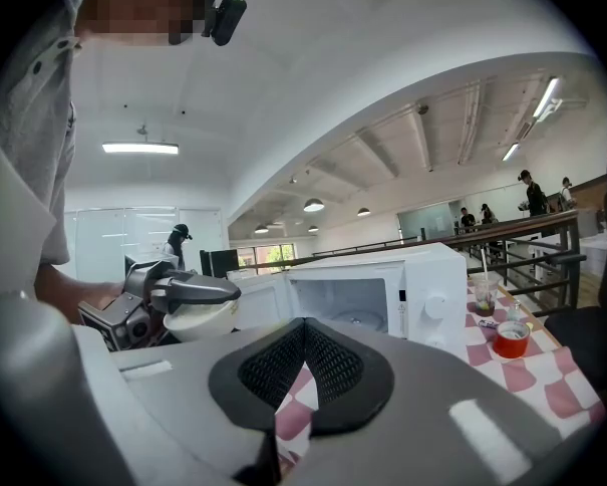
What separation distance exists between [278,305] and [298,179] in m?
3.968

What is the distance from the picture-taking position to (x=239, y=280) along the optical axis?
37.1cm

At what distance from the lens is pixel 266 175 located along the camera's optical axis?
80.01 inches

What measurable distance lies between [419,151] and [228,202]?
203.15 inches

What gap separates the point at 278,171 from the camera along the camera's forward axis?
5.993 ft

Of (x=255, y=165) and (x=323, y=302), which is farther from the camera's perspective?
(x=255, y=165)

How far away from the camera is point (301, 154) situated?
1.540m

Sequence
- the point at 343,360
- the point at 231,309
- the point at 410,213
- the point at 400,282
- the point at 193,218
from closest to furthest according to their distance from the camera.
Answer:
the point at 343,360, the point at 231,309, the point at 400,282, the point at 193,218, the point at 410,213

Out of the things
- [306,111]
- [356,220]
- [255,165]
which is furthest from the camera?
[356,220]

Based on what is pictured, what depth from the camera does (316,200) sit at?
3.329 meters

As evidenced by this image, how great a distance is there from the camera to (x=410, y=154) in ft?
10.827

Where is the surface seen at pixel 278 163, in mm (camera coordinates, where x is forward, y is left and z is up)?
(1812, 328, 1033)

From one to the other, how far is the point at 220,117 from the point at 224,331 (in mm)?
3213

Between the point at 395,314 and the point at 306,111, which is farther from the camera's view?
the point at 306,111

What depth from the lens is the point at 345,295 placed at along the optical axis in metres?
0.607

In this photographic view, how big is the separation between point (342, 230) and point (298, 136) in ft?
13.340

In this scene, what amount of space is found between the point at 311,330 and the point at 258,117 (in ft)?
10.125

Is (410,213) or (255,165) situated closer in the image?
(255,165)

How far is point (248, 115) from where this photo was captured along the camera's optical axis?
2.106 metres

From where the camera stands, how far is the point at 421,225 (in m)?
4.085

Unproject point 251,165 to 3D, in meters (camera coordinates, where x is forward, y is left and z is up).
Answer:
(2.365, 0.904, 1.337)

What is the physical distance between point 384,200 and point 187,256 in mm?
5760

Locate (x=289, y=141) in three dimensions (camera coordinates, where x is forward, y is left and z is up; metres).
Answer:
(1.644, 0.177, 1.250)
